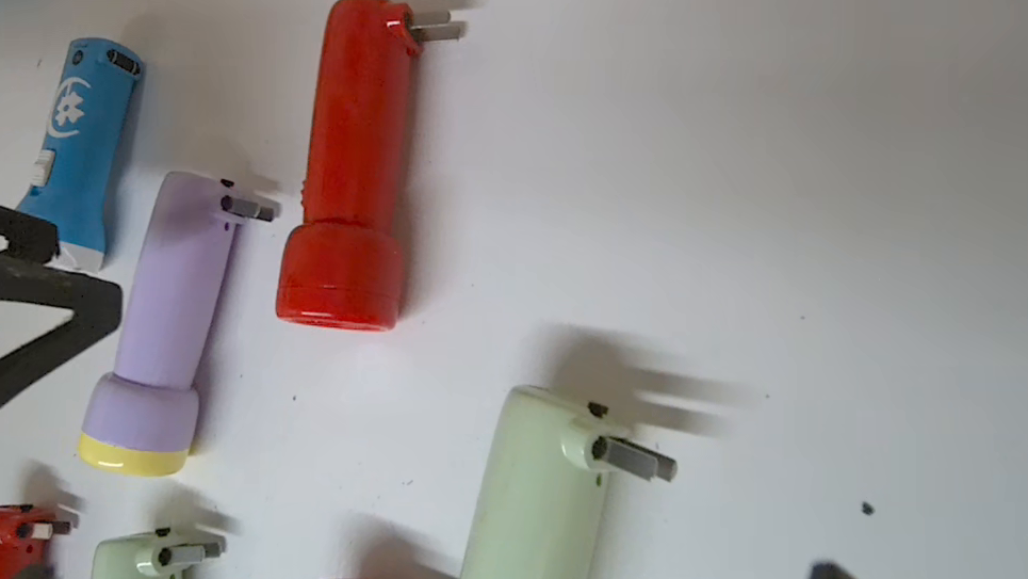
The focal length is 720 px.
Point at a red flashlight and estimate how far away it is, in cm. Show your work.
Position in the image: (345, 262)
Opposite edges: (327, 327), (399, 3)
Size in pixels = √((399 − 327)² + (327 − 3)²) = 332 px
Real size ≈ 11.9 cm
Depth = focal length × real size / size in pixels = 720 × 11.9 / 332 = 25.8 cm
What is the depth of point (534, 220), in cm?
25.7
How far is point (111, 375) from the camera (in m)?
0.309
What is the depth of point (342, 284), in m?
0.255
